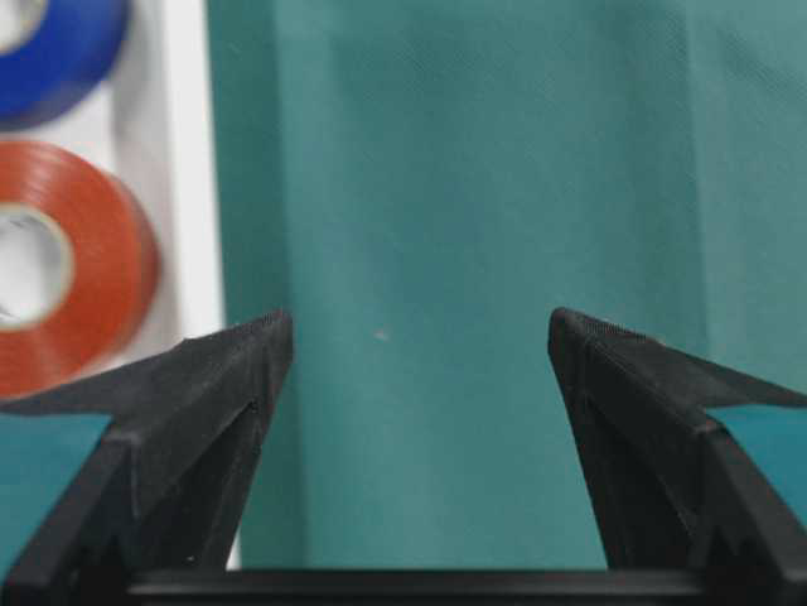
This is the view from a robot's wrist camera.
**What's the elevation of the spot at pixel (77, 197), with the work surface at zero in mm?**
Its height is 20 mm.

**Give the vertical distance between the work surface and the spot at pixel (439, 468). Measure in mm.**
Its height is 0 mm.

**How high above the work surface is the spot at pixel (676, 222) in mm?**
It's 0 mm up.

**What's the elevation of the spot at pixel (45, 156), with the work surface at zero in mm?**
Its height is 21 mm.

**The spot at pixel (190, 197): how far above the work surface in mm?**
It's 28 mm up.

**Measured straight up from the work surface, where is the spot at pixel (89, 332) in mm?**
Its height is 19 mm.

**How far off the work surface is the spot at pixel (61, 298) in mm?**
Its height is 20 mm.

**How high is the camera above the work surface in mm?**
It's 241 mm up.

